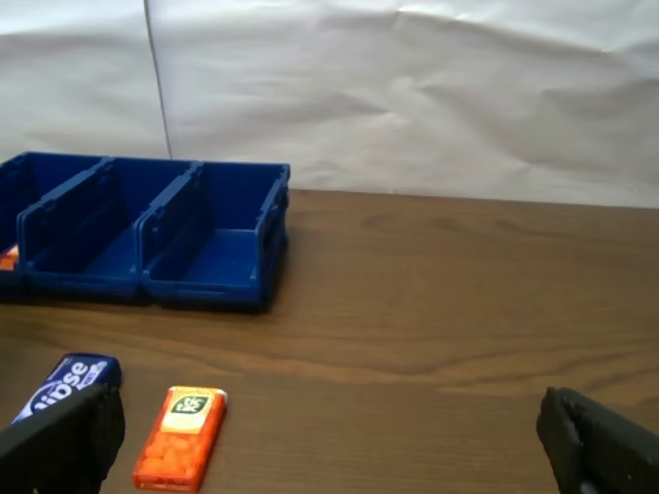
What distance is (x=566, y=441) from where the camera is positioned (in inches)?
3.50

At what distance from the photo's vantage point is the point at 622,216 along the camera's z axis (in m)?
0.57

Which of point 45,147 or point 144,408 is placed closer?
point 144,408

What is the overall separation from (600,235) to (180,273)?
471mm

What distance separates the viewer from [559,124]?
54.4cm

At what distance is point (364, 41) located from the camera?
52.0 cm

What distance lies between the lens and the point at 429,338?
0.37m

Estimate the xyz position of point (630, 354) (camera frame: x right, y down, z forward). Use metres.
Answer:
(0.240, 0.086, 0.351)

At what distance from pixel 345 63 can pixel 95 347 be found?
0.40 metres

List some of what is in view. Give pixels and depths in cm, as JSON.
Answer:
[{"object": "tray", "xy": [105, 225], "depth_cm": 47.2}]

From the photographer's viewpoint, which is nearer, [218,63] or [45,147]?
[218,63]

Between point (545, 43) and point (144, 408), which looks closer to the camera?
point (144, 408)

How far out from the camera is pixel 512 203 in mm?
594

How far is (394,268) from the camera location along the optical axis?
17.94 inches

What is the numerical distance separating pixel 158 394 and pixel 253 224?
0.781 feet

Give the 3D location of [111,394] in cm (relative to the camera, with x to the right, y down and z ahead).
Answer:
(-4.5, 3.1, 9.3)

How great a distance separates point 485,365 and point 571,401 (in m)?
0.27

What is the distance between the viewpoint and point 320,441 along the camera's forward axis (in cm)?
28.0
